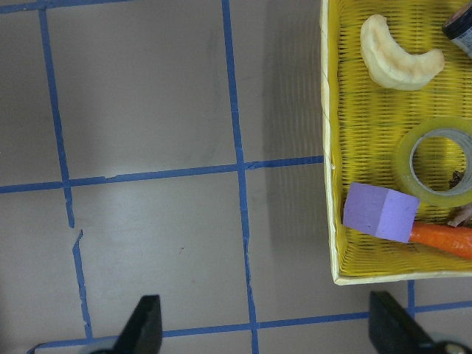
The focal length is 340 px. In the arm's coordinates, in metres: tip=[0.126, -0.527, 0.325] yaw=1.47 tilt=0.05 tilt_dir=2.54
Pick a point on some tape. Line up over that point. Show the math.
Tape: pixel (456, 129)
Going straight down, the gripper lands at: (242, 205)
Error right in the picture ~ 0.260 m
Error up in the picture ~ 0.097 m
Picture right, in the arm's axes = (cos(yaw), sin(yaw)) = (cos(1.47), sin(1.47)) = (0.101, 0.995)
Picture up, in the arm's axes = (-sin(yaw), cos(yaw)) = (-0.995, 0.101)
Move = error right * picture right + error up * picture up = 0.260 * (0.101, 0.995) + 0.097 * (-0.995, 0.101) = (-0.070, 0.268) m
Goal = tip + move = (0.126, -0.527) + (-0.070, 0.268) = (0.056, -0.259) m
Distance to move = sqrt((-0.070)**2 + 0.268**2) = 0.277 m
Lined up before moving (within 0.02 m)? 0.277 >= 0.02, so no
